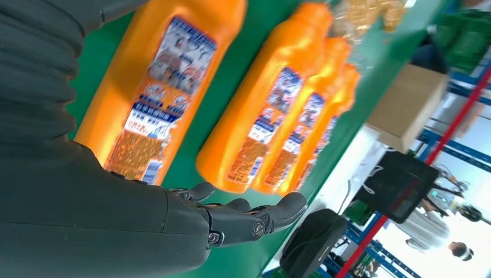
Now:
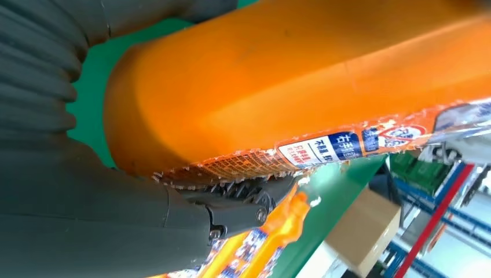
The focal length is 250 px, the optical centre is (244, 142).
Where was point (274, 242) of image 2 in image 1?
[330, 110]
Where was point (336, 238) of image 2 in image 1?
[377, 118]
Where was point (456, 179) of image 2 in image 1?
out of view
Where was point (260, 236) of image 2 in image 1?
[318, 103]
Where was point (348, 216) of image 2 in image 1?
[388, 95]
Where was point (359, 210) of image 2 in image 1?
[400, 87]
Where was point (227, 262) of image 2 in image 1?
[293, 128]
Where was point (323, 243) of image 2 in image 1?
[363, 127]
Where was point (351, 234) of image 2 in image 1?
[393, 111]
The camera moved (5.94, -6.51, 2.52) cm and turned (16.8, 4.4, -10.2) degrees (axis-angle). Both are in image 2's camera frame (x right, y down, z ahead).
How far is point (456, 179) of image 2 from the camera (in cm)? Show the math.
Same point in image 1: out of view, so can't triangulate
Depth ≈ 198.3 cm
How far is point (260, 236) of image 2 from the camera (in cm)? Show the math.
Same point in image 1: (318, 103)
Lens distortion: small
Corrected for the turn = (318, 103) rotated by (-16.8, -4.4, 10.2) degrees = (297, 188)
Disparity in y = 188 − 236 = -48 px
Pixels from centre = 188 − 142 = 46 px
Depth = (focal length × move down − pixels from centre × move ahead) ÷ disparity = (250 × (-6.51) − 46 × 2.52) ÷ (-48) = (-1627.5 − 115.92) ÷ (-48) = -1743.42 ÷ (-48) = 36.3 cm
